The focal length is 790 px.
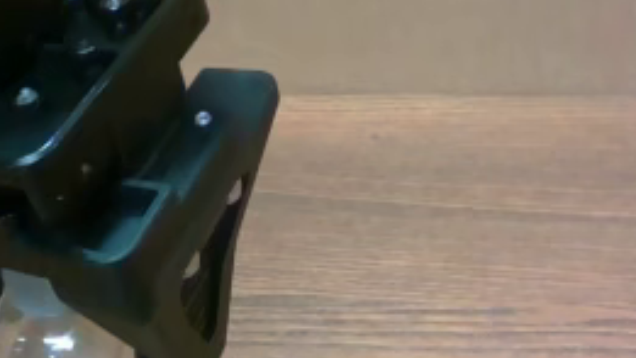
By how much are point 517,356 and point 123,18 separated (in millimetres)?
285

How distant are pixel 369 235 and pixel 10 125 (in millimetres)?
347

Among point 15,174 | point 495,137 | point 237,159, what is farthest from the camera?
point 495,137

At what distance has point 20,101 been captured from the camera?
134mm

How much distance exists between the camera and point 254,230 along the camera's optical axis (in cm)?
46.8

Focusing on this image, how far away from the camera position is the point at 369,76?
2.062 ft

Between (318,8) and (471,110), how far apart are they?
0.440 feet

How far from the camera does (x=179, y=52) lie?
0.514ft

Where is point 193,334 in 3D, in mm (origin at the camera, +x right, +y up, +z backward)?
(-28, -35, -177)

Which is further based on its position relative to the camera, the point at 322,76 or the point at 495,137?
the point at 322,76

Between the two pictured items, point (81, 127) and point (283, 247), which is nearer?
point (81, 127)

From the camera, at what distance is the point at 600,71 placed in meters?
0.62

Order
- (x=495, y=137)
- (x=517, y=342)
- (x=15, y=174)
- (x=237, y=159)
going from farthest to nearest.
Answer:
1. (x=495, y=137)
2. (x=517, y=342)
3. (x=237, y=159)
4. (x=15, y=174)

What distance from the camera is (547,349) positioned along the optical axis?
1.268 ft

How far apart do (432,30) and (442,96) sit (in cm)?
5.1

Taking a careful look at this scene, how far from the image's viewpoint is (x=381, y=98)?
624 mm

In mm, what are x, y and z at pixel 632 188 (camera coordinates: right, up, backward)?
(179, -4, -508)

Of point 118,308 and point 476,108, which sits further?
point 476,108

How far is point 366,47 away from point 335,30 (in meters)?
0.03

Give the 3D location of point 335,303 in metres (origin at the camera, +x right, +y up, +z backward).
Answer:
(0.006, -0.061, -0.411)

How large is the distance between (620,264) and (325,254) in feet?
0.48

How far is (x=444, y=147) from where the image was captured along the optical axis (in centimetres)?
55.5

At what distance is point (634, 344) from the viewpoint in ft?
1.29
